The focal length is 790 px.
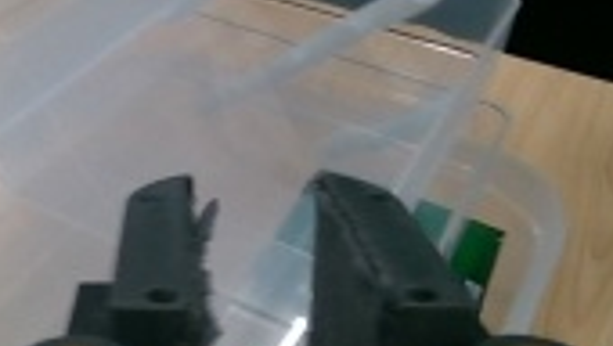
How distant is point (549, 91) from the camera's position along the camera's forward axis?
0.545 meters

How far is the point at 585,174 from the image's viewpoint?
48.0cm

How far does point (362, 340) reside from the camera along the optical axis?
0.084 meters

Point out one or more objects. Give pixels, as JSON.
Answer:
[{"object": "inner tray", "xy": [5, 153]}]

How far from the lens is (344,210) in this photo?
3.91 inches

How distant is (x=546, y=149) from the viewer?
0.494 metres
